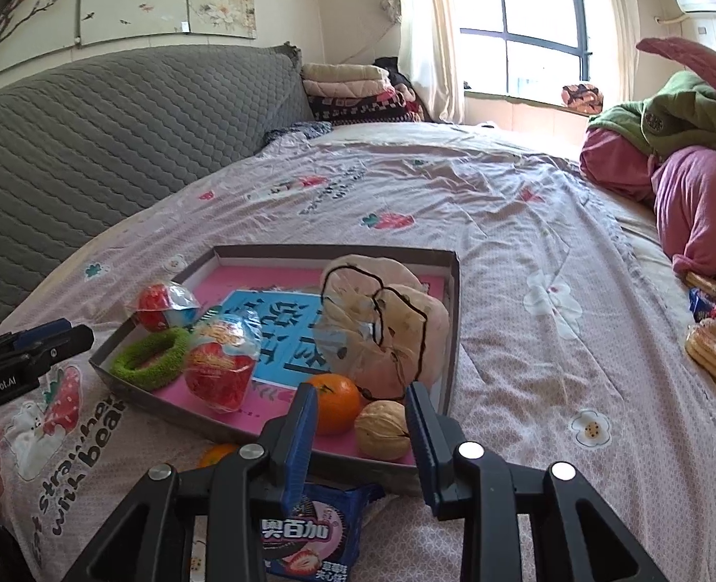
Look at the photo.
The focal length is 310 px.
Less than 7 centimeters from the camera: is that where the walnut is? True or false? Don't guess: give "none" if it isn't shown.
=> False.
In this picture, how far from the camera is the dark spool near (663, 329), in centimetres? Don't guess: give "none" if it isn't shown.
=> none
